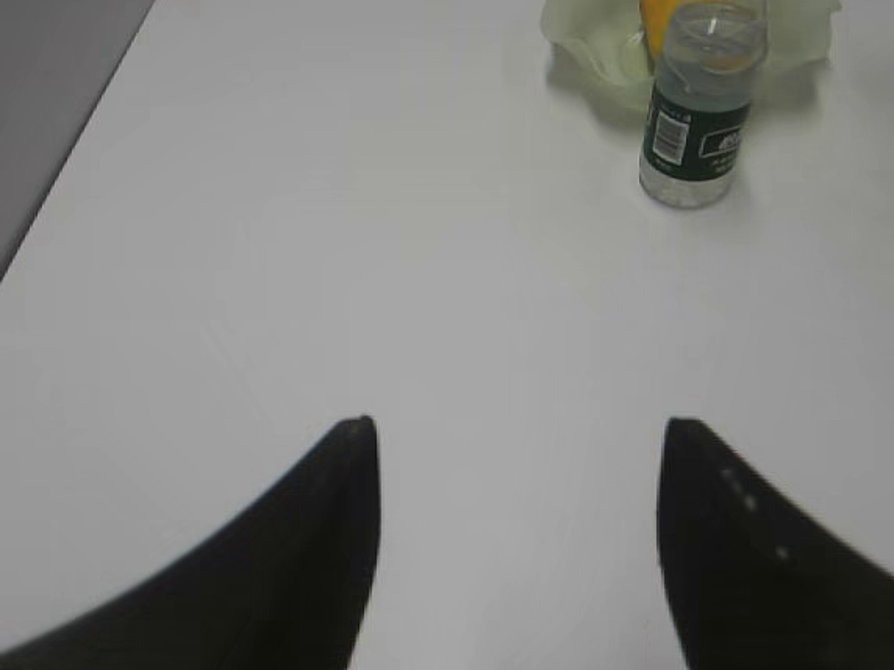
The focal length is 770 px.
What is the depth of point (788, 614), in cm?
7.0
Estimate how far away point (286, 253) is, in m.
0.46
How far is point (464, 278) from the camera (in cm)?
44.8
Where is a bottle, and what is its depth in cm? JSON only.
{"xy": [713, 53], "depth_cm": 40.8}
